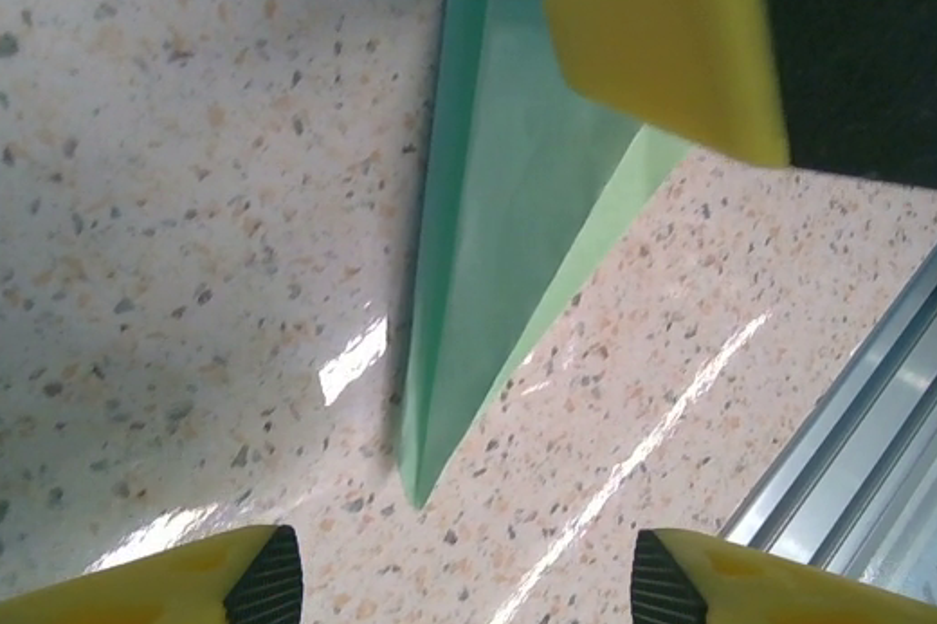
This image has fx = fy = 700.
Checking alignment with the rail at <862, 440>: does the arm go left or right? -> Easy: right.
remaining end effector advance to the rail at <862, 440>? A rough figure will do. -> 12 centimeters in the pointing direction.
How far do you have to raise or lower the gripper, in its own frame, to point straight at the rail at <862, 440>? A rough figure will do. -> Shift 7 centimeters down.
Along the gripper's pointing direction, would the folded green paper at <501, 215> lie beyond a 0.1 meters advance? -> No
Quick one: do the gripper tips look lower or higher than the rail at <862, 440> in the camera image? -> In the camera image, the gripper tips appear lower than the rail at <862, 440>.
